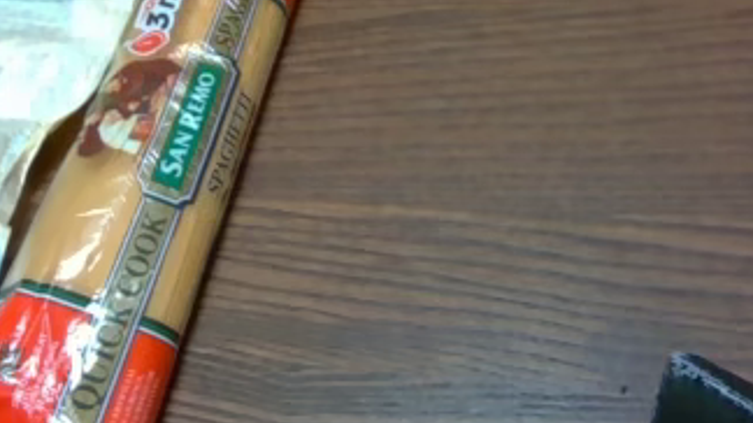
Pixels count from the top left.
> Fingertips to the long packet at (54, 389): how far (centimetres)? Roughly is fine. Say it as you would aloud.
twenty centimetres
